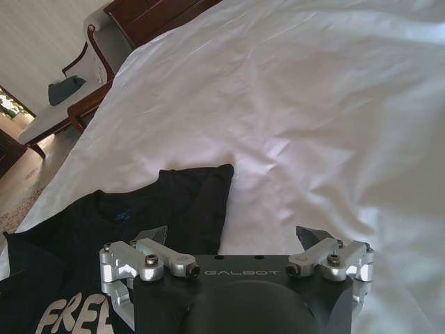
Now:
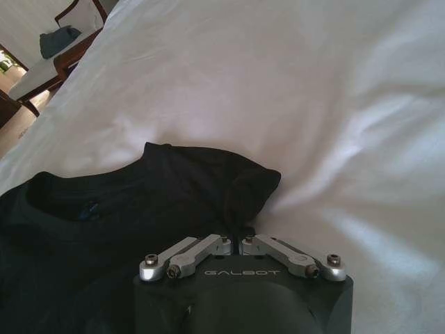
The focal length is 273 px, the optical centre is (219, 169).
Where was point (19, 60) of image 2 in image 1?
[28, 107]
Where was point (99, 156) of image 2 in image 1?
[127, 182]
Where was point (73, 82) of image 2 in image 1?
[94, 130]
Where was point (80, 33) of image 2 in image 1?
[85, 81]
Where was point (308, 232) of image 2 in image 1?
[247, 208]
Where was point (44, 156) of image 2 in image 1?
[82, 185]
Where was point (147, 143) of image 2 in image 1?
[160, 170]
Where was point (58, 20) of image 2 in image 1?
[65, 71]
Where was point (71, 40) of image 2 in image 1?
[76, 88]
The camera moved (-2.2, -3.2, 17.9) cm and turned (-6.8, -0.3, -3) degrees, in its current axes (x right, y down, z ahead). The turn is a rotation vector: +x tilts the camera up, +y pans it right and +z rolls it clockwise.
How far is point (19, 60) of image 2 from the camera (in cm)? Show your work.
Same point in image 1: (28, 107)
Lens distortion: small
Without the rotation = (28, 107) rotated by (6.8, 0.3, 3) degrees = (28, 62)
Shift in x = 28 - 19 = 9 px, too small to triangulate
Estimated depth: about 352.2 cm
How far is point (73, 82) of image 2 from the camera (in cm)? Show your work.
Same point in image 1: (94, 130)
Lens distortion: small
Without the rotation = (94, 130) rotated by (6.8, 0.3, 3) degrees = (96, 90)
Shift in x = 96 - 73 = 23 px
Pixels from centre = 96 - 219 = -123 px
Depth = (focal length * move right - pixels from centre * move ahead) / shift = (273 * (-2.2) - (-123) * 17.9) / 23 = (-600.6 - (-2201.7)) / 23 = 1601.1 / 23 = 69.6 cm
